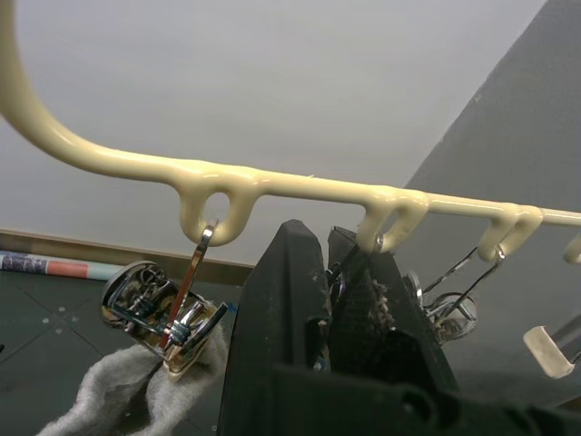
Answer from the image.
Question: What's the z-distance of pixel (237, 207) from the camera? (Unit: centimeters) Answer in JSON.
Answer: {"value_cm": 7.8}

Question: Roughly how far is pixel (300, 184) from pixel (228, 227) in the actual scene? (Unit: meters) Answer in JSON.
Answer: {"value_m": 0.019}

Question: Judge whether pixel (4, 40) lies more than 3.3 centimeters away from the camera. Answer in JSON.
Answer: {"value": true}

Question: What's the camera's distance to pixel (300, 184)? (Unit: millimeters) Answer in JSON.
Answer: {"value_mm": 76}

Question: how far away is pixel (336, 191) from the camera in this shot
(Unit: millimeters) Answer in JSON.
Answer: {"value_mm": 76}

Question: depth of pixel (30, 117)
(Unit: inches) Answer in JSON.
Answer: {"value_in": 2.7}

